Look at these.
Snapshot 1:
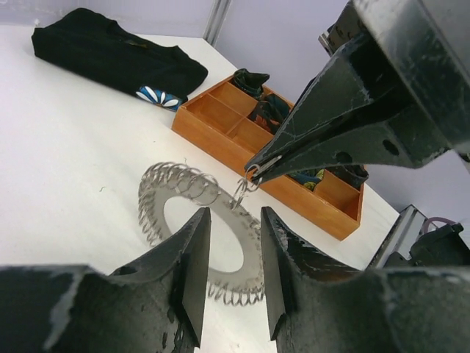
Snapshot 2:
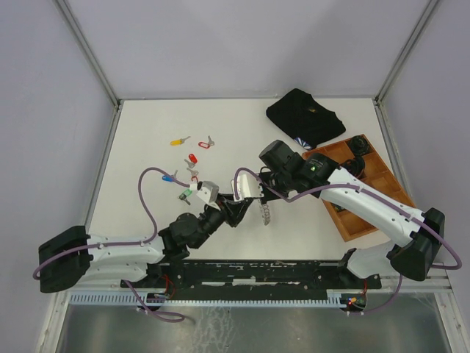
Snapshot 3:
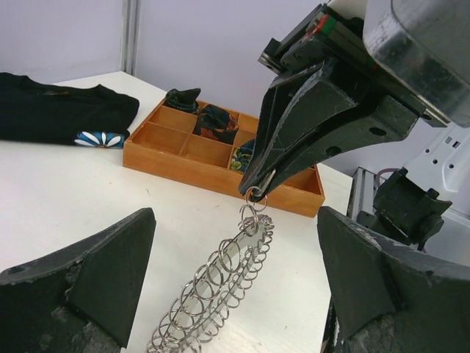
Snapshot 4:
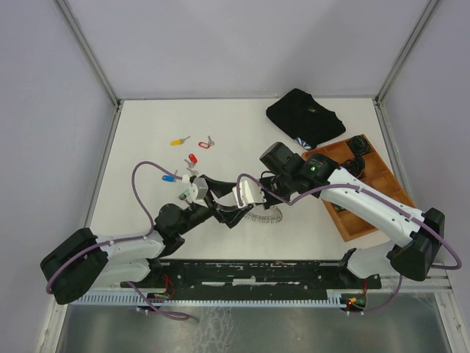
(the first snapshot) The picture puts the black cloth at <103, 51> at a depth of 0.514 metres.
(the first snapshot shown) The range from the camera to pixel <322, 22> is 0.660 metres.
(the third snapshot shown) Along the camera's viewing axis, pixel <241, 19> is 0.685 metres out.
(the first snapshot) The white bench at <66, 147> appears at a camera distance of 0.375 metres.
